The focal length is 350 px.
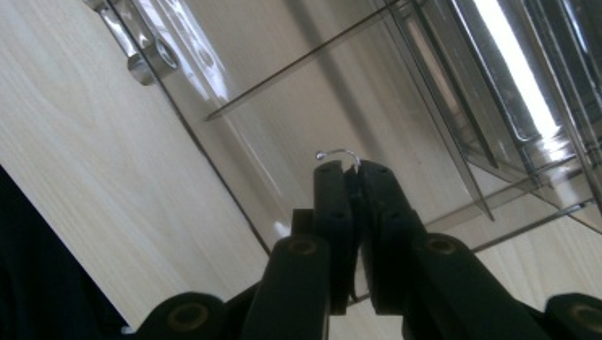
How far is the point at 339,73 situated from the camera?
18.8 centimetres

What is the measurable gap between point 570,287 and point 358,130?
16.7cm

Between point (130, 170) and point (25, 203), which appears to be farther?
point (25, 203)

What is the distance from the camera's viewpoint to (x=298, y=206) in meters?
0.208

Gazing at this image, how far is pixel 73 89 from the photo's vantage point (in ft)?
0.653

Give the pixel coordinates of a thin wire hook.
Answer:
(321, 156)

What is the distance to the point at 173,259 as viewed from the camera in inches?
8.75

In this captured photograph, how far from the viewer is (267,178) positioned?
205mm

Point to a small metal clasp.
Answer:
(136, 47)

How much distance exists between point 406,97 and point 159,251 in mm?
173

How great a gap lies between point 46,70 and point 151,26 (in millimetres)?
65

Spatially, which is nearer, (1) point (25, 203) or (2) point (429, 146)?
(2) point (429, 146)

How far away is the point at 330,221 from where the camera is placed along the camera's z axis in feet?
0.254

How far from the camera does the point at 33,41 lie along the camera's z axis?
7.64 inches

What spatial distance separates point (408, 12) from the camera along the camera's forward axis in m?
0.177

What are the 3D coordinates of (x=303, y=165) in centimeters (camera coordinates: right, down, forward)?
(0.2, -0.2, 20.2)

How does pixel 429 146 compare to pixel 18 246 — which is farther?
pixel 18 246

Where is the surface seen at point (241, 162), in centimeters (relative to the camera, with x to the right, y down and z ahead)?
(-3.3, -0.4, 20.4)

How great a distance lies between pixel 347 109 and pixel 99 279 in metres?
0.188
